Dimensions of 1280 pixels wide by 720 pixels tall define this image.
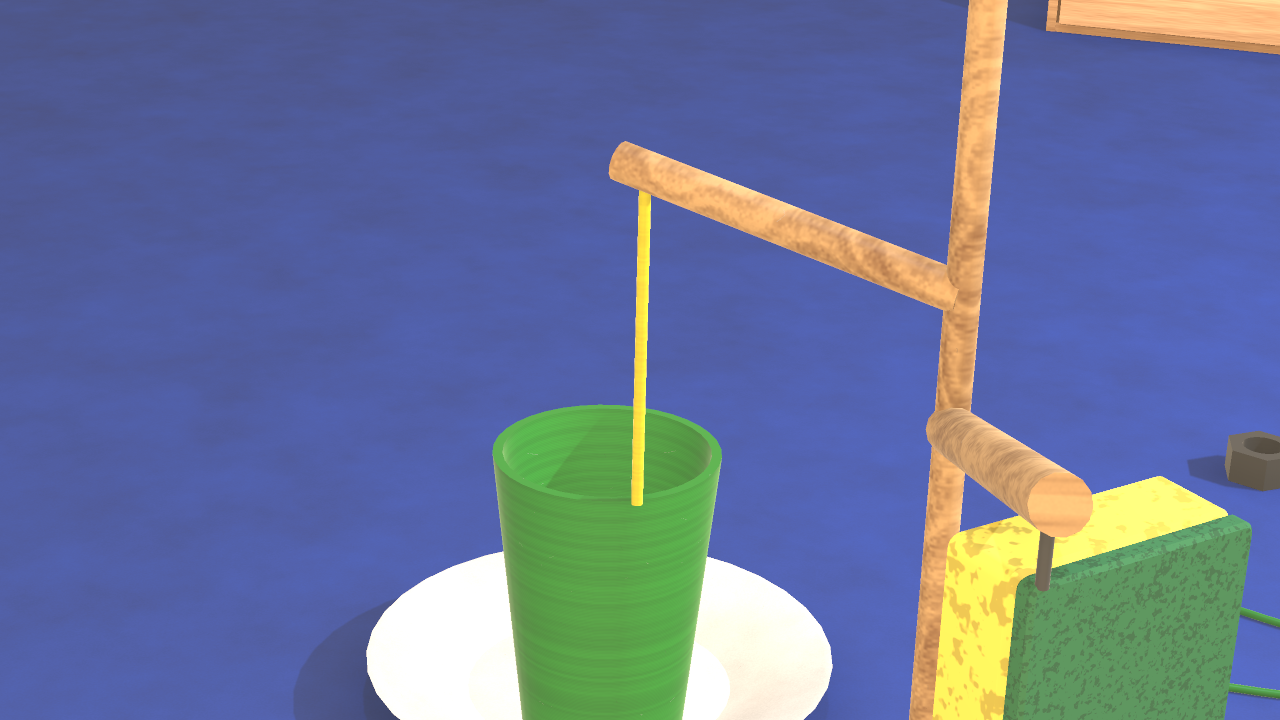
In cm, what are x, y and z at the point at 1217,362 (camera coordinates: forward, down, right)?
(122.0, 0.1, 33.1)

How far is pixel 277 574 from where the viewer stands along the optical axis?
0.96m

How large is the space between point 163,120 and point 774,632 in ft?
2.92

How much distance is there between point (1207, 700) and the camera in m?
0.47

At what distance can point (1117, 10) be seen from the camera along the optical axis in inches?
75.41

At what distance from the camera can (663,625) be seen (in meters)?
0.63

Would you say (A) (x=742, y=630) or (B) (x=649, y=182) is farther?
(A) (x=742, y=630)

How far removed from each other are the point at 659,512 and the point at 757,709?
0.26 metres

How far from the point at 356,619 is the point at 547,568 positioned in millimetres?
323

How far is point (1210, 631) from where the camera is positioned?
1.524 ft

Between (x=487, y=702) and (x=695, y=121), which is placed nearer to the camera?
(x=487, y=702)

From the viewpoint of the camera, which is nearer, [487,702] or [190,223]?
[487,702]

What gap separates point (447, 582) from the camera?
3.010ft

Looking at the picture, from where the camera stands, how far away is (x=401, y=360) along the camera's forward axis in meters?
1.19

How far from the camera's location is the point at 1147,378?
3.921ft

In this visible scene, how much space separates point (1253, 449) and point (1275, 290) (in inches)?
10.85

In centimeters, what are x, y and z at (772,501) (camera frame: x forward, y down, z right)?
(104.0, 6.9, 6.5)
